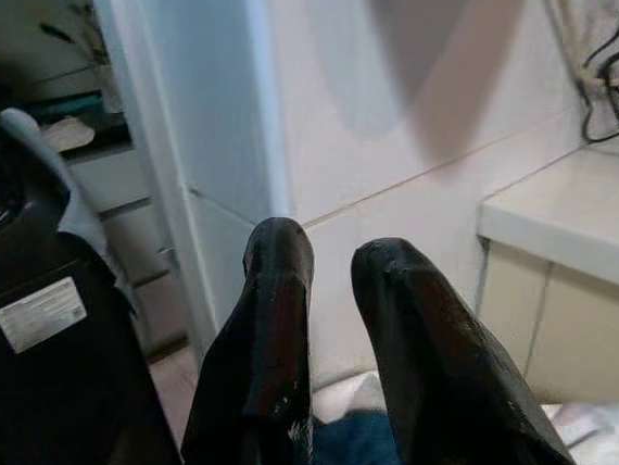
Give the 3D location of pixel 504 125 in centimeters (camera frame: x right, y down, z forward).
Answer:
(16.9, -9.3, 38.2)

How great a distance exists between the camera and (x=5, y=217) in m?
0.382

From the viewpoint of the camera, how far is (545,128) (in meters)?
0.430

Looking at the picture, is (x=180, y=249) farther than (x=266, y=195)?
Yes

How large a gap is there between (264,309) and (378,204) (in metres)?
0.254

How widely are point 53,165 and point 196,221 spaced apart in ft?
0.596

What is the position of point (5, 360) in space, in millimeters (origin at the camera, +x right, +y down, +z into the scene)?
(-276, 116, 393)

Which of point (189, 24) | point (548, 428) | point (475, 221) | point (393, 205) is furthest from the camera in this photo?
point (475, 221)

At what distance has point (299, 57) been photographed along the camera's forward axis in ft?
0.763

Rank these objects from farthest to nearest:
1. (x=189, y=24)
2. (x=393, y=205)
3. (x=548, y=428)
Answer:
(x=393, y=205)
(x=189, y=24)
(x=548, y=428)

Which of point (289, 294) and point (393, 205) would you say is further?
point (393, 205)

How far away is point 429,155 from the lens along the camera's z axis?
330 mm

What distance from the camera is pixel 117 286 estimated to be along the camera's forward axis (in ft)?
1.504

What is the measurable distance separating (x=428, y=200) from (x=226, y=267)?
173mm

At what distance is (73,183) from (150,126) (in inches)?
6.04

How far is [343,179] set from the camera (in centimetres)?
28.4

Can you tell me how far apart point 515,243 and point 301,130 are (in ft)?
0.830

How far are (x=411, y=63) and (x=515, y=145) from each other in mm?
176

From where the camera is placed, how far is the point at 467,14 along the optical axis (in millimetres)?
298

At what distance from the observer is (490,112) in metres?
0.361

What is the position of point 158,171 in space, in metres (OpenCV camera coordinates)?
(-0.124, -0.050, 0.355)

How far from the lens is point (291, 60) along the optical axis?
0.757ft
